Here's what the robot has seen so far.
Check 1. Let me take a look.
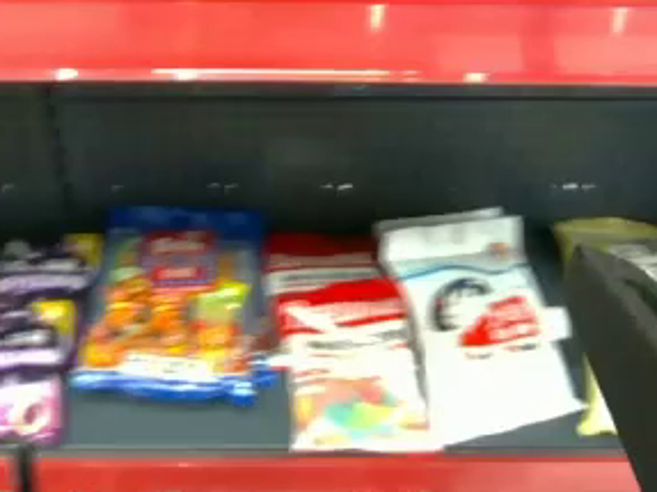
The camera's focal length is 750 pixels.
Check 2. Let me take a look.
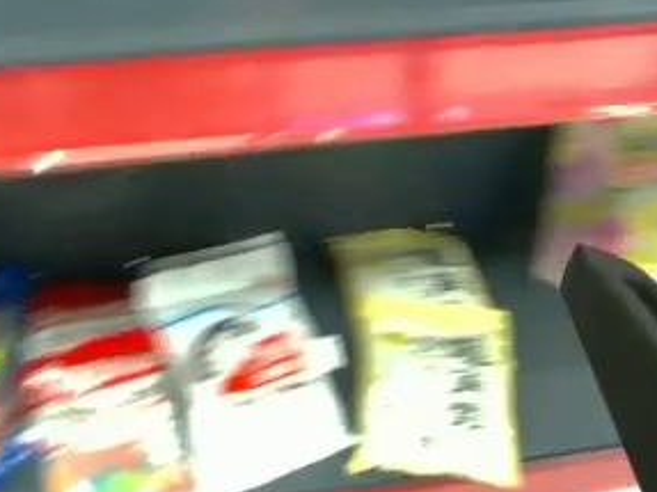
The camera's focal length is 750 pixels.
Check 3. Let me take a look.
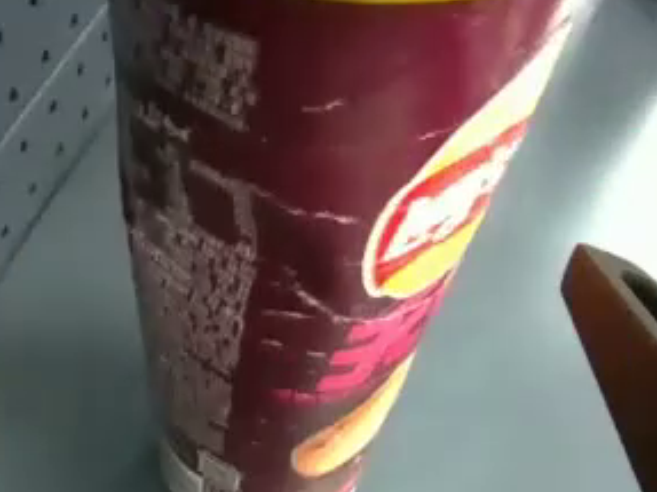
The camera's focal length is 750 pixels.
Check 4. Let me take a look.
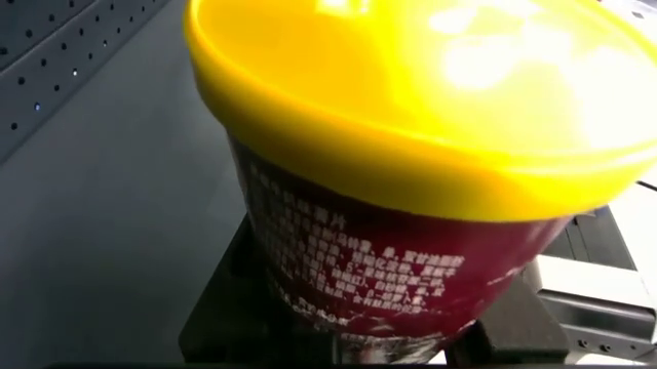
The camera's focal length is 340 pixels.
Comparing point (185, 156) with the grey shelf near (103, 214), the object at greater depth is point (185, 156).
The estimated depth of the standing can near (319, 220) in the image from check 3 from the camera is 10.7 cm.
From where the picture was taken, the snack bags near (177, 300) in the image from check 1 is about 68.8 cm away.
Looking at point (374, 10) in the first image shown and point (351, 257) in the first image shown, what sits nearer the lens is point (374, 10) in the first image shown.
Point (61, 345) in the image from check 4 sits 18.7 cm from the camera.
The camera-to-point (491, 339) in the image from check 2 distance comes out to 71.9 cm.
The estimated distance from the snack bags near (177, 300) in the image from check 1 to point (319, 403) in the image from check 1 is 16.4 cm.
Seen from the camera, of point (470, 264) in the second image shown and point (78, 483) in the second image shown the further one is point (470, 264) in the second image shown.
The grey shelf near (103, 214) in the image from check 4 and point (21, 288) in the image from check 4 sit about 6.0 cm from each other.
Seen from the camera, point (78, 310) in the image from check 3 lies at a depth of 27.7 cm.
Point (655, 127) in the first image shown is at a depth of 80.7 cm.
